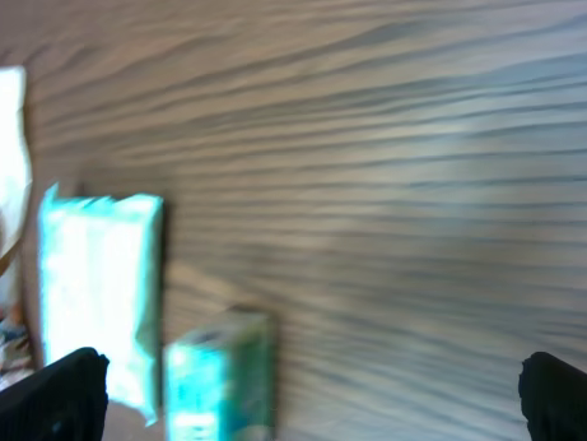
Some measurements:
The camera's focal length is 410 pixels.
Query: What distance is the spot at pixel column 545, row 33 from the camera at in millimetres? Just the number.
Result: 142
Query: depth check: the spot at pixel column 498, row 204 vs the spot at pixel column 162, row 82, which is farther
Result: spot at pixel column 162, row 82
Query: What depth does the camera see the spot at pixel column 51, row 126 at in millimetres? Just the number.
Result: 272
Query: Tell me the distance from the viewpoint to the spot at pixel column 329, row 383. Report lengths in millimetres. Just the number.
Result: 196
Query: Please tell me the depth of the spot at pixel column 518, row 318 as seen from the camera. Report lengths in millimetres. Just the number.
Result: 154
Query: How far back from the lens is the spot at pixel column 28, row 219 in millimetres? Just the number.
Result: 290
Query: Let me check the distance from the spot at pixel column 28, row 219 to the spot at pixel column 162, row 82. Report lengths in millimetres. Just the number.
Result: 144
